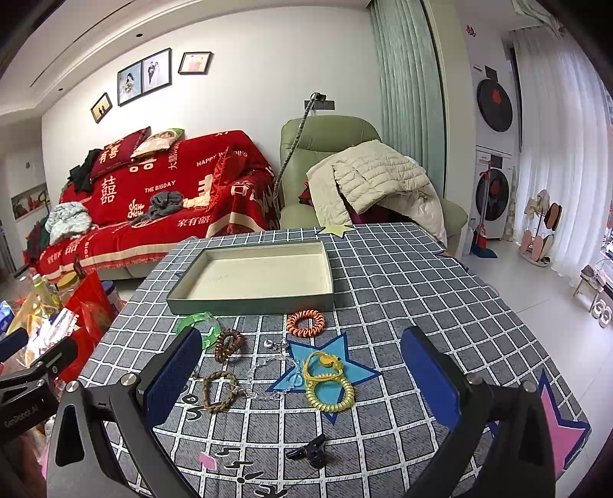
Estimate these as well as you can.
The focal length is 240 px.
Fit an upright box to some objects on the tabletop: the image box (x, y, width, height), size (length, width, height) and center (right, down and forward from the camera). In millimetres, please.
1. black hair clip: [286, 433, 40, 36], [39, 29, 17], [8, 192, 157] mm

